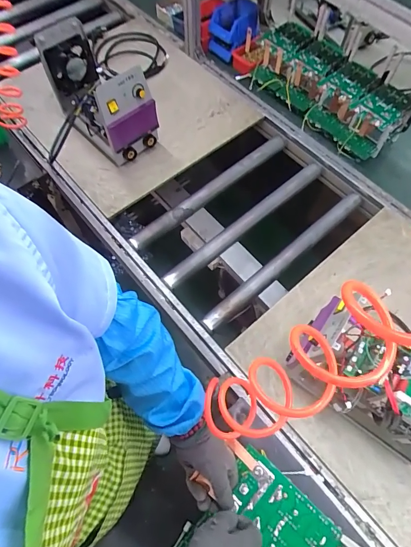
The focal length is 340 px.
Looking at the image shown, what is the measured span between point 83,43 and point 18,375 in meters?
1.05

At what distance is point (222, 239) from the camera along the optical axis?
2.923 feet

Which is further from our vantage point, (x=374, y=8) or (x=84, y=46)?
(x=84, y=46)

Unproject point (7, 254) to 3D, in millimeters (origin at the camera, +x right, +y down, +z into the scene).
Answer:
(-124, -12, 217)

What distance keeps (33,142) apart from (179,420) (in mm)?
960

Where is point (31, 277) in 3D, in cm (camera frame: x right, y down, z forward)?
(-11.6, 0.3, 23.0)

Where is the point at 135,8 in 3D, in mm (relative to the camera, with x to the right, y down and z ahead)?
(-275, -1040, 1337)

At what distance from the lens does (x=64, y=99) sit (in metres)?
1.03

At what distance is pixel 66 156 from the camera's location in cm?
99.4

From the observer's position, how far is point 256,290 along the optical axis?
33.83 inches

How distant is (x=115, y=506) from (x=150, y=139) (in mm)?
861

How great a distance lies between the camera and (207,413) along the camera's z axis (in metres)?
0.49

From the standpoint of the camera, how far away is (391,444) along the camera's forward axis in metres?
0.67

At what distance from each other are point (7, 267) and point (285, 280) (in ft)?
3.12

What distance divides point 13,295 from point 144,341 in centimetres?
25.0

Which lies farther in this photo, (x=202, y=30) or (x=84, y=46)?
(x=202, y=30)

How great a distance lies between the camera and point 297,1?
123.3 cm

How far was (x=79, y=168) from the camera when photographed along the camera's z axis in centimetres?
99.8

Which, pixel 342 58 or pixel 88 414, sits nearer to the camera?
pixel 88 414

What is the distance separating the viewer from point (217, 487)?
0.51 metres

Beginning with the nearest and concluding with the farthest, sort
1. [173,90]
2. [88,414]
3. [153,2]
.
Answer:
[88,414]
[173,90]
[153,2]

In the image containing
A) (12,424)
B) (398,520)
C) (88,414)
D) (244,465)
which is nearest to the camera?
(12,424)

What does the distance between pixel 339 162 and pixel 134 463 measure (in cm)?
91.8
